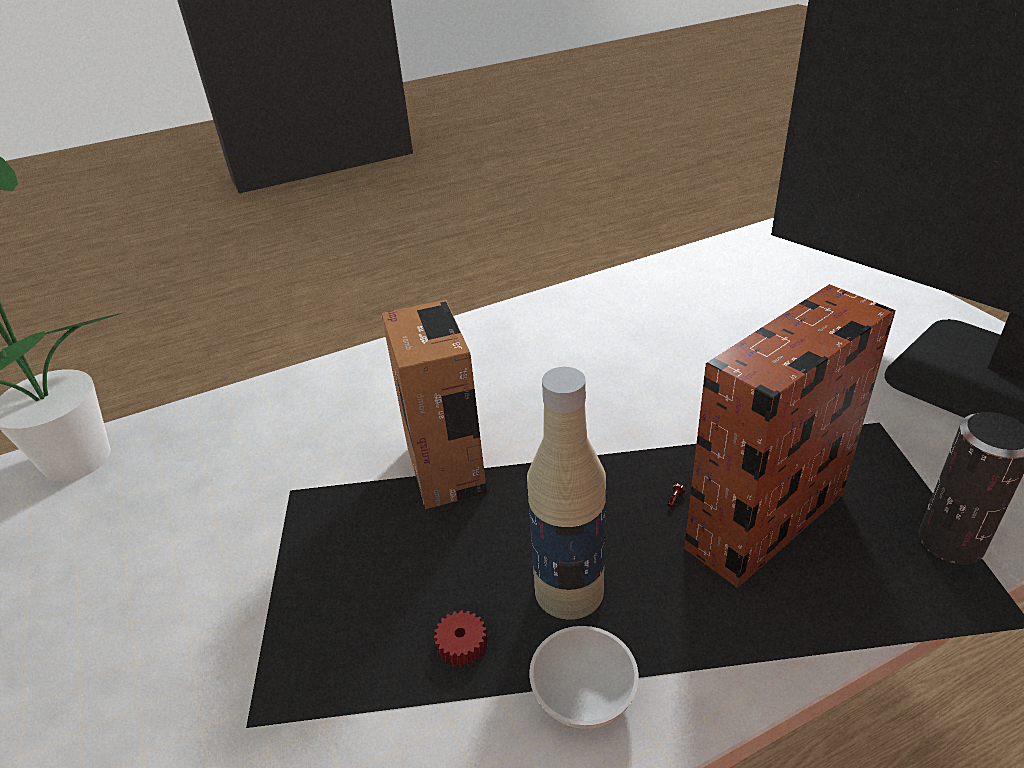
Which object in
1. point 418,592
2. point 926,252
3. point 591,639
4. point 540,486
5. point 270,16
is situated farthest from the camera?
point 270,16

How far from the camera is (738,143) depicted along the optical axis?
3.703 metres

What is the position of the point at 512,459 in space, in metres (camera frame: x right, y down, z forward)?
(0.001, 0.079, 0.797)

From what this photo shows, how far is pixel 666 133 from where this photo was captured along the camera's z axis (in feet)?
12.702

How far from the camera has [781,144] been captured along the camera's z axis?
3.659 metres

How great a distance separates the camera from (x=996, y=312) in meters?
2.429

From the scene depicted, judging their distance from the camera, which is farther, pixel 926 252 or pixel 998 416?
pixel 926 252

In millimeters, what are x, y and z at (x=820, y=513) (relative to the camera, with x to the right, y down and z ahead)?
(288, 121, 708)

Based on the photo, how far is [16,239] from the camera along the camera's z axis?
334.2 centimetres

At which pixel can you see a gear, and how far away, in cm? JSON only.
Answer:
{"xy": [460, 638], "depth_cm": 61.1}

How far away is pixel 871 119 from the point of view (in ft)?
2.655

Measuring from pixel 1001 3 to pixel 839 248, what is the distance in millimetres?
292

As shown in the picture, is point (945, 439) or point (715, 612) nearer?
point (715, 612)

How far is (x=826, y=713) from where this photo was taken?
1.425 metres

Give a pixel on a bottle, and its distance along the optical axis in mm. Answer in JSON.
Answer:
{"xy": [567, 503], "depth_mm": 553}

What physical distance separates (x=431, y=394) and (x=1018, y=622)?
0.515 m

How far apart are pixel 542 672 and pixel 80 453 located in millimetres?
545

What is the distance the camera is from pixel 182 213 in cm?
345.3

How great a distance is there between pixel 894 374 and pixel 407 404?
556mm
